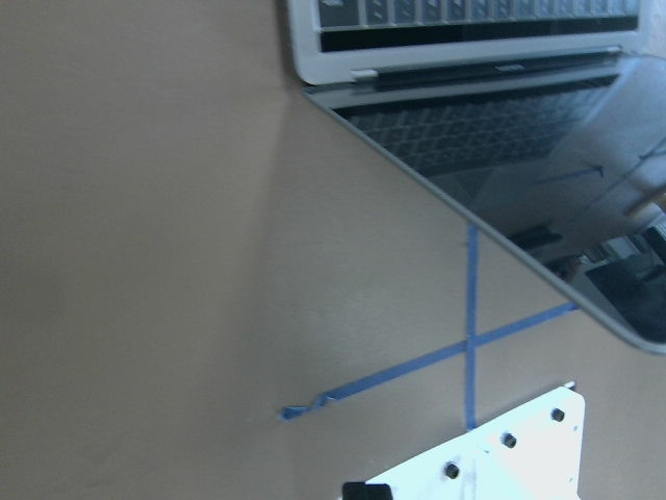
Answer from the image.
the spot at 114,101 distance from viewpoint (metres) = 0.231
depth at the spot at 348,98 (metres) = 0.267
farther target (the spot at 300,333, the spot at 71,304) = spot at 300,333
3D distance between the spot at 113,215 and the spot at 300,333 (metres) = 0.130
